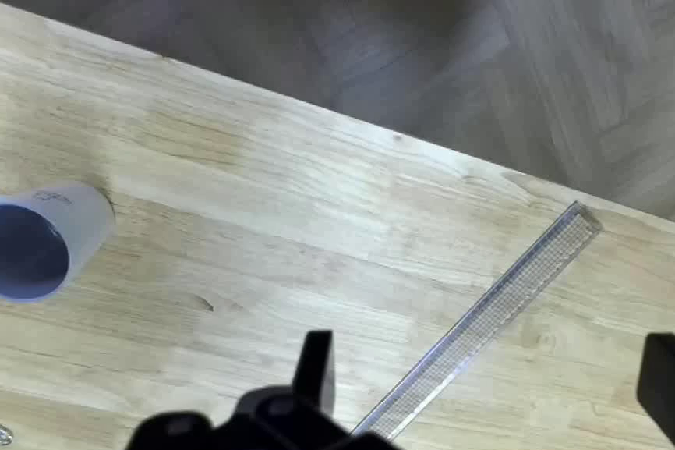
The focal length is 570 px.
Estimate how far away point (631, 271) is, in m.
0.659
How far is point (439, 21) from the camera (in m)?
1.183
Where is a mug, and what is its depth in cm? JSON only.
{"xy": [32, 235], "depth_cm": 54.3}
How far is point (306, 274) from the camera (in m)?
0.620
